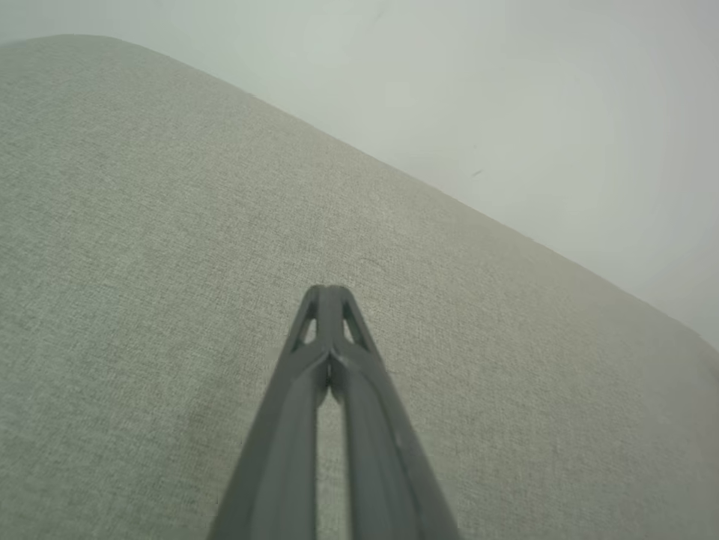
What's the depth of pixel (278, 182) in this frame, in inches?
11.1 in.
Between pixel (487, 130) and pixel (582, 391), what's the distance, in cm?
47.4 cm.
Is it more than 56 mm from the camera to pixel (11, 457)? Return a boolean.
True
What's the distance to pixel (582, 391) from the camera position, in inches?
11.1 in.
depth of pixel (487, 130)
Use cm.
62.8 cm.
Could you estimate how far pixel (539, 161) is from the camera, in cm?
65.9 cm.
